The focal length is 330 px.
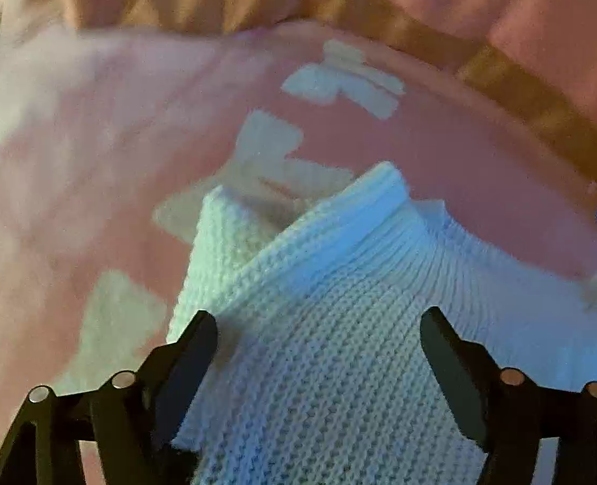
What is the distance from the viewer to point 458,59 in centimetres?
25.2

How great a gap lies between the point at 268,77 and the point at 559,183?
0.934 feet

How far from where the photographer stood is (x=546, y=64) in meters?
0.213

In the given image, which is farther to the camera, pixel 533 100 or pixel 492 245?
pixel 533 100

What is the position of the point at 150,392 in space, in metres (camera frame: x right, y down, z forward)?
(-0.037, 0.038, 0.071)

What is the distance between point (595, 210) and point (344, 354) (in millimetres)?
327

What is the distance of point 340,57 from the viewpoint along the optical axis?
0.247 m

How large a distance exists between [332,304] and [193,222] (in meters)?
0.081

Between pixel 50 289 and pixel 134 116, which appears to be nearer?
pixel 50 289

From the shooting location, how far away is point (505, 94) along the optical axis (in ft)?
0.867

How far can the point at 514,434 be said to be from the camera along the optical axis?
52mm

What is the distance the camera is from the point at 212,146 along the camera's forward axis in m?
0.182

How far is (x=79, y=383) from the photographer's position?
0.114 metres

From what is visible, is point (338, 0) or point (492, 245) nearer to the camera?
point (492, 245)

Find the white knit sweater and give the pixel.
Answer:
(318,411)

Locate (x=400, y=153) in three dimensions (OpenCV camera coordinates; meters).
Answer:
(0.067, -0.059, 0.204)

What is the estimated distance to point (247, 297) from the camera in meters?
0.125

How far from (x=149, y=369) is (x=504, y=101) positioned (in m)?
0.369
